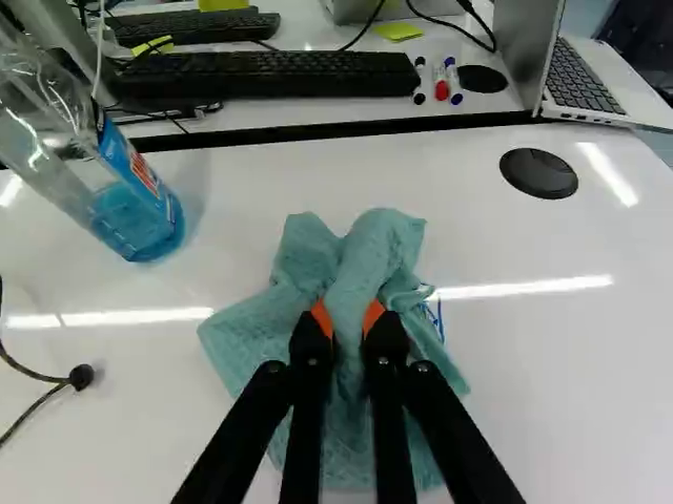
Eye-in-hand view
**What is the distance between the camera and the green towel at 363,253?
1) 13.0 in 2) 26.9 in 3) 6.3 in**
3

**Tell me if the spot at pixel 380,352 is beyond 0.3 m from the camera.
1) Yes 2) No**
2

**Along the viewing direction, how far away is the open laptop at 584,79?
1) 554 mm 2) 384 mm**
2

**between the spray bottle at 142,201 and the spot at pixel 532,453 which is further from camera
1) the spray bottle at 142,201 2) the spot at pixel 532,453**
1

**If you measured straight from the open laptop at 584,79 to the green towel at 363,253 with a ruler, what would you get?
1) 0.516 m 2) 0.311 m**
1

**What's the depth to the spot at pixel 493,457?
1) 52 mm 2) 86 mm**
2

